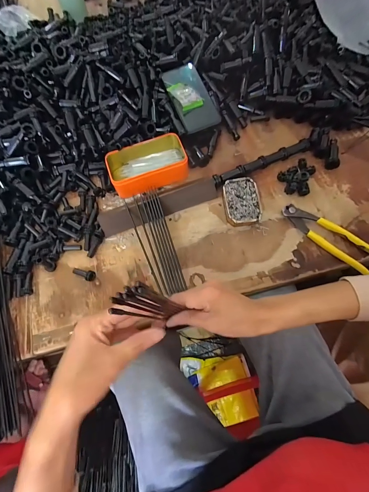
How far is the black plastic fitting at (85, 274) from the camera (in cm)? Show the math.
Endpoints: (72, 273), (96, 276)
Physical size ≈ 4.0 cm
Size in the image = √((96 − 72)² + (276 − 273)²) = 24 px
Focal length ≈ 250 px
Depth = focal length × physical size ÷ size in the image = 250 × 4.0 ÷ 24 = 41.7 cm
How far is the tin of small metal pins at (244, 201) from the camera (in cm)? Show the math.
Endpoints: (241, 177), (241, 225)
Physical size ≈ 8.7 cm
Size in the image = 225 − 177 = 48 px
Depth = focal length × physical size ÷ size in the image = 250 × 8.7 ÷ 48 = 45.3 cm
